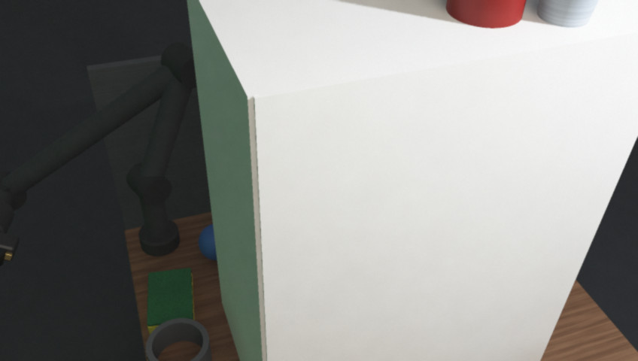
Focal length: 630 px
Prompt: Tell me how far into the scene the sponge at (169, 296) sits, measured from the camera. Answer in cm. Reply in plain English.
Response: I'd say 104.1 cm.

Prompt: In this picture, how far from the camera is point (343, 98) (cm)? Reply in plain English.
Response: Approximately 53.7 cm.

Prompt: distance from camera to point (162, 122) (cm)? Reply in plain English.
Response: It's roughly 101.8 cm from the lens.

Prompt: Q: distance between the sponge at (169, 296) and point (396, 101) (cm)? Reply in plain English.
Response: About 63.2 cm apart.

